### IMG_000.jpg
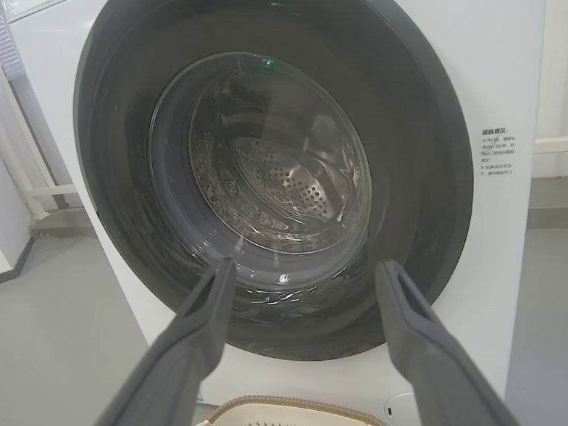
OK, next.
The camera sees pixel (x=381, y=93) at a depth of 32.0 centimeters.
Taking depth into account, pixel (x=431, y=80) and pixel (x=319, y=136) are 15.0 centimeters apart.
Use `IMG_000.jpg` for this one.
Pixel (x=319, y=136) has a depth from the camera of 41.9 centimeters.
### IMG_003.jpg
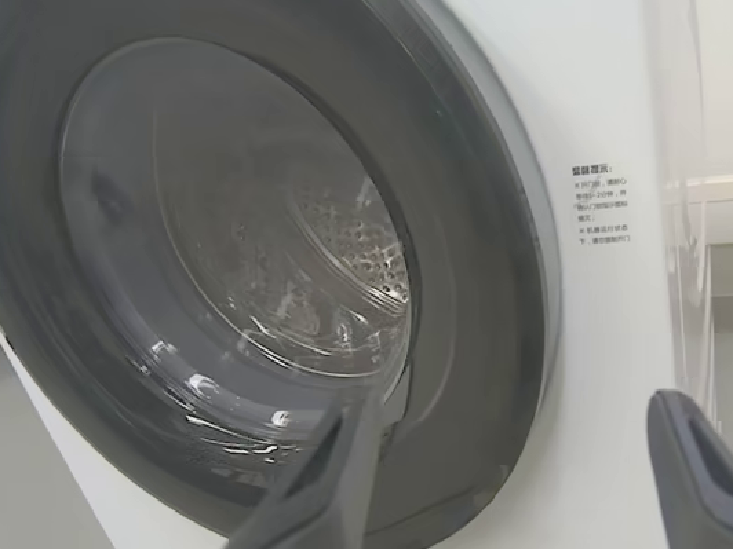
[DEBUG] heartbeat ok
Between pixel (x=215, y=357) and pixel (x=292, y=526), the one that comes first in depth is pixel (x=292, y=526).
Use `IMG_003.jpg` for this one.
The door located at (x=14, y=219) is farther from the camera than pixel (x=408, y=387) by 11.8 centimeters.
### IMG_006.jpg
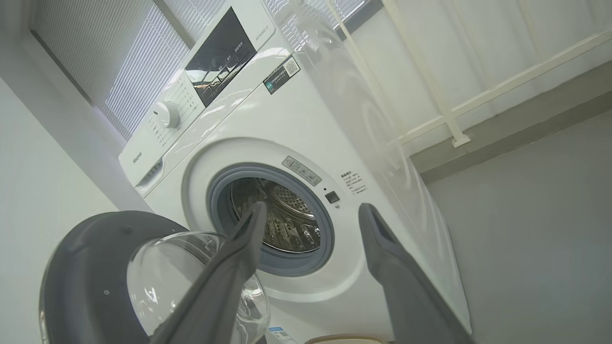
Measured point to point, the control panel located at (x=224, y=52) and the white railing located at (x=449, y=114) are 111.9 centimeters apart.
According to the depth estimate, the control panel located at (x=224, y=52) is 39.5 centimeters from the camera.
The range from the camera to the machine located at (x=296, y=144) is 42.1 centimeters.
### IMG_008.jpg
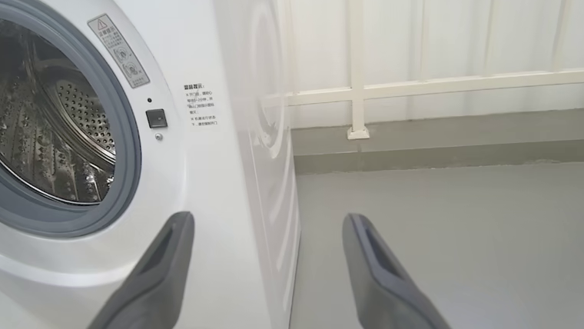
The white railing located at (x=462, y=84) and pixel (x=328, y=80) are 43.6 centimeters apart.
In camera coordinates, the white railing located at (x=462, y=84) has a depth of 129.6 centimeters.
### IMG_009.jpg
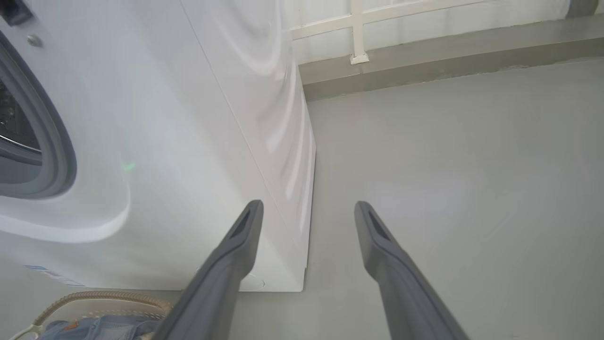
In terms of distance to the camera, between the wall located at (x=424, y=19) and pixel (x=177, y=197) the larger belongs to the wall located at (x=424, y=19).
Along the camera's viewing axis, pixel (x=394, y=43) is 104.7 centimeters out.
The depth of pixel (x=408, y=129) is 71.3 centimeters.
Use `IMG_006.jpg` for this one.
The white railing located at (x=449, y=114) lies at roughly 112.7 centimeters from the camera.
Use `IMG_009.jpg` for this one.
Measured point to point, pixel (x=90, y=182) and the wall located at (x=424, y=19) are 126.8 centimeters apart.
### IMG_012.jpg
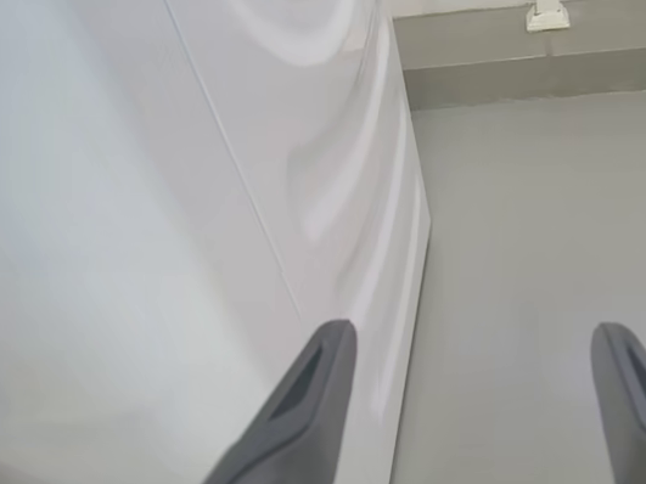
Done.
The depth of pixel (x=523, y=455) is 49.3 centimeters.
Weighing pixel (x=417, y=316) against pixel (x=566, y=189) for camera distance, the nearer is pixel (x=417, y=316).
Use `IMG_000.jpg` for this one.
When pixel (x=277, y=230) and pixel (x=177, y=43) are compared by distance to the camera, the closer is pixel (x=177, y=43).
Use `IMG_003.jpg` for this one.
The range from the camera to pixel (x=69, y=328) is 60.3 centimeters.
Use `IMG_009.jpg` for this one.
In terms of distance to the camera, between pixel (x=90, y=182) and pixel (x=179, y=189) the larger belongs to pixel (x=90, y=182).
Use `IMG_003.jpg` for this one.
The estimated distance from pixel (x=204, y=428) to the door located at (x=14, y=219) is 21.4 centimeters.
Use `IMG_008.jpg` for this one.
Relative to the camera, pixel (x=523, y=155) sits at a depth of 121.6 centimeters.
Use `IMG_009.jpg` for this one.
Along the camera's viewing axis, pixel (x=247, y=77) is 26.6 centimeters out.
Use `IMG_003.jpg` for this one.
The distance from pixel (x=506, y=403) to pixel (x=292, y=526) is 32.8 centimeters.
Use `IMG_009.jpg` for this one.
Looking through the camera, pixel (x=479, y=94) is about 75.2 centimeters away.
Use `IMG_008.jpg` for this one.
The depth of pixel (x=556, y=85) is 138.5 centimeters.
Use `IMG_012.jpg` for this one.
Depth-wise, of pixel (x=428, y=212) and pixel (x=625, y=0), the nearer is pixel (x=428, y=212).
